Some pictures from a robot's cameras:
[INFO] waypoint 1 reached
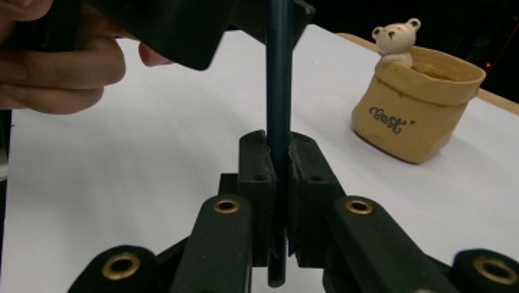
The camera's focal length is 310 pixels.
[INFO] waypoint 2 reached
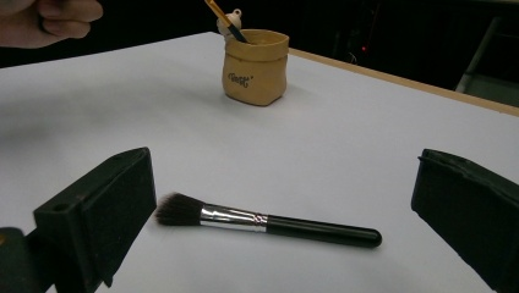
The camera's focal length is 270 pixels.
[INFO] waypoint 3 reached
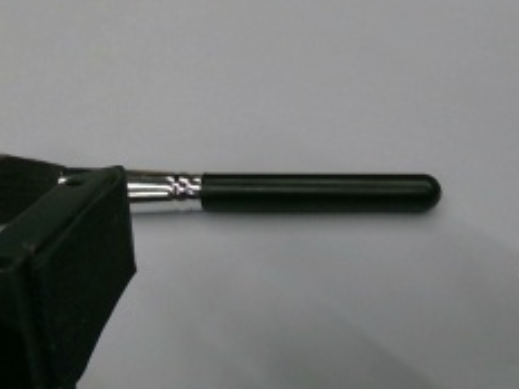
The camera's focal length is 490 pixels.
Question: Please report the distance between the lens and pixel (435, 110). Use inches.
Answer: 7.1

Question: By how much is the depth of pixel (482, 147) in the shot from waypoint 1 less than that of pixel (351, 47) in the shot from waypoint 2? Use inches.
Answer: 62.1

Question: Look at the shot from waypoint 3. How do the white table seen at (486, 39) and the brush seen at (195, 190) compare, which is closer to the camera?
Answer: brush

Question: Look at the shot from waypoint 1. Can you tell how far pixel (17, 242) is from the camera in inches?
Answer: 6.7

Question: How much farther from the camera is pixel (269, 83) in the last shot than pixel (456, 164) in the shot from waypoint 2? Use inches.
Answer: 4.8

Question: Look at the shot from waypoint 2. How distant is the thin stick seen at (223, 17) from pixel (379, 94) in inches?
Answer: 9.2

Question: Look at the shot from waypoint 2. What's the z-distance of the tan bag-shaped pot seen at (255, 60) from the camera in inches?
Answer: 11.9

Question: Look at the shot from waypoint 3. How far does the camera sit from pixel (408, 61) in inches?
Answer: 7.8

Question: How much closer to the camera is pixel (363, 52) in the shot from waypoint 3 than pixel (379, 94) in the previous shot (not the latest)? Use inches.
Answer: 6.6

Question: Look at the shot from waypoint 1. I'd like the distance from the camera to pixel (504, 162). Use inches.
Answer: 11.3

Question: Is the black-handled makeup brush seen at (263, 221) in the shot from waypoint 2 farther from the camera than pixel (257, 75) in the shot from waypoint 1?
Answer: No

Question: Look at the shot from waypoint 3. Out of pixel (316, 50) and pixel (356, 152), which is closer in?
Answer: pixel (356, 152)

